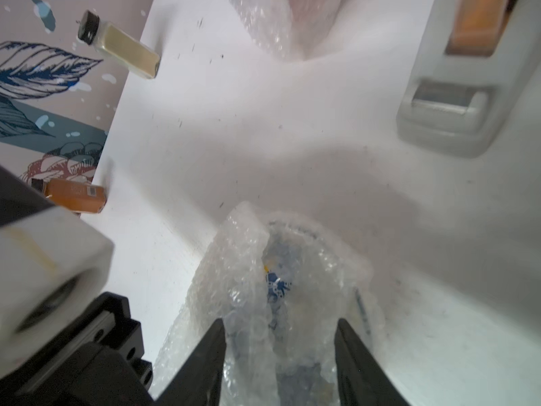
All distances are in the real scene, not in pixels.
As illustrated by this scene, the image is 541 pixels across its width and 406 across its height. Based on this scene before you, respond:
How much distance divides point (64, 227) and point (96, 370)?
0.071 m

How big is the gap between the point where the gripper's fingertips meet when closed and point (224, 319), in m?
0.036

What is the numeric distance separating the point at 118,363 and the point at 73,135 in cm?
61.9

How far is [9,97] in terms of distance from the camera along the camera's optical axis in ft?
1.502

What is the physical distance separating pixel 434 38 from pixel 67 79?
0.663 meters

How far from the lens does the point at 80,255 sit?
6.5 centimetres

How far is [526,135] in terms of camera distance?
0.120 meters

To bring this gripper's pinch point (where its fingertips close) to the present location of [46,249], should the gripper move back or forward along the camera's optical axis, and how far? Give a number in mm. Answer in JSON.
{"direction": "back", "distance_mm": 36}

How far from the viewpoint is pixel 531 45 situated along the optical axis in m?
0.102

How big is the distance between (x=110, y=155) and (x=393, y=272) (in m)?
0.569

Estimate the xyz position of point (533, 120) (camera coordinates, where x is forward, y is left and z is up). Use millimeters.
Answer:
(120, -146, 43)

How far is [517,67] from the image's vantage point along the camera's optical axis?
0.105m

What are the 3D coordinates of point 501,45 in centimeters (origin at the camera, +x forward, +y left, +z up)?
(10.7, -11.5, 7.2)

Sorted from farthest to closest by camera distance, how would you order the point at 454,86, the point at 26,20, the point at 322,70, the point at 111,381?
the point at 26,20 > the point at 322,70 > the point at 454,86 > the point at 111,381

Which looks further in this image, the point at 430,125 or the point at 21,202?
the point at 430,125

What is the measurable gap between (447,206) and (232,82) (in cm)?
25.5

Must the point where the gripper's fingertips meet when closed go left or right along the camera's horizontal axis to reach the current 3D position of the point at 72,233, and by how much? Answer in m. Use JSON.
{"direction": "left", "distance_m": 0.060}

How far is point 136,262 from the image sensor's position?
1.188 ft

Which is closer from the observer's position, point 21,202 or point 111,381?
point 21,202

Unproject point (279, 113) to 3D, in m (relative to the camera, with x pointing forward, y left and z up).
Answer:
(0.229, -0.010, 0.084)

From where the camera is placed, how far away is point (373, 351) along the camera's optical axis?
0.354 ft

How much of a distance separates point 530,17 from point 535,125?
5.1 centimetres

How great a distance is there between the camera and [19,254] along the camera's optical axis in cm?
5.6

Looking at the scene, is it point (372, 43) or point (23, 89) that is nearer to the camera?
point (372, 43)

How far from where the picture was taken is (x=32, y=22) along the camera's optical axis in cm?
44.1

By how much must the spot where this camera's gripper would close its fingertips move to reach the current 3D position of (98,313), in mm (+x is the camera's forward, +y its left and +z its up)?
(31, 96, -5)

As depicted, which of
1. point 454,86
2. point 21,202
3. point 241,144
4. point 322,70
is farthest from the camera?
point 241,144
